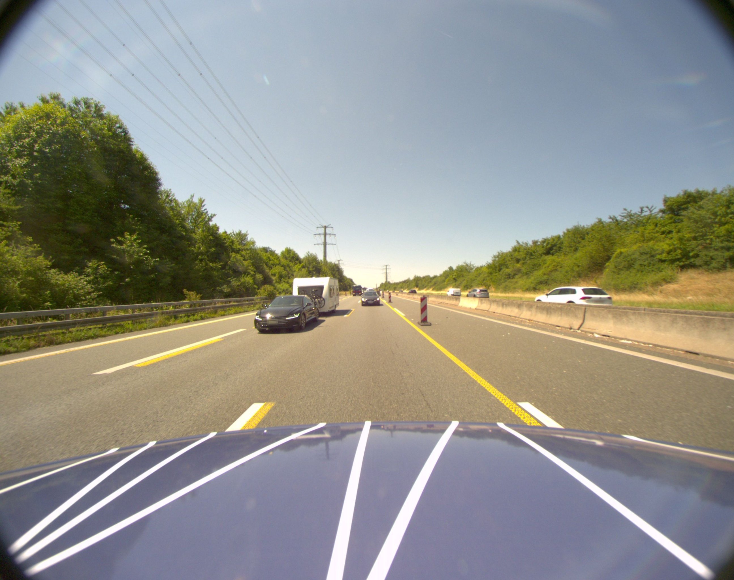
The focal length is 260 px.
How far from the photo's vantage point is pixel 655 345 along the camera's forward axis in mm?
6106

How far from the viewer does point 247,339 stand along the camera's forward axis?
9360 millimetres

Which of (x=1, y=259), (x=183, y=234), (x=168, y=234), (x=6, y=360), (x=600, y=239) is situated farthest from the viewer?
(x=600, y=239)

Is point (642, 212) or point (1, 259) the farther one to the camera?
point (642, 212)

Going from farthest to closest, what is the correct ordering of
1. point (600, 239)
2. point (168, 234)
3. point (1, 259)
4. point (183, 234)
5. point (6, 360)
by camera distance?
point (600, 239) → point (183, 234) → point (168, 234) → point (1, 259) → point (6, 360)

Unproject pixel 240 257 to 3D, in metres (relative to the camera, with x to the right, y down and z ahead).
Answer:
(-15.36, -4.25, 30.88)

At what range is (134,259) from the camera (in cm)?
1563

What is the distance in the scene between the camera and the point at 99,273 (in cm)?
1491

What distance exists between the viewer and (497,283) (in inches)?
2354

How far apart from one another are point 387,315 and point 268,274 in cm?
2647

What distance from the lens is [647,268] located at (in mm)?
28935

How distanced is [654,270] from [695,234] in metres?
4.44

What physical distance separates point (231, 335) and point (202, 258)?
60.6ft

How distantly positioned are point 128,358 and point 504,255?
69846mm

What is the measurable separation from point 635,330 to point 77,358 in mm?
15184

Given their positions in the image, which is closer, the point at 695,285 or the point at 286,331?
the point at 286,331

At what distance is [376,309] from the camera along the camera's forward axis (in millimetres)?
20583

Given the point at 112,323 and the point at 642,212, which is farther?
the point at 642,212

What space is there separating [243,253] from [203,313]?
19.6 meters

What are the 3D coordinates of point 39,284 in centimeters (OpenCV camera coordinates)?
(-1634, -43, 1280)

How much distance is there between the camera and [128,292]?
633 inches

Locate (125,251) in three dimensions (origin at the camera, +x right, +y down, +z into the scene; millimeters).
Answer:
(-16780, -2853, 17809)

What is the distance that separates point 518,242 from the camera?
221ft
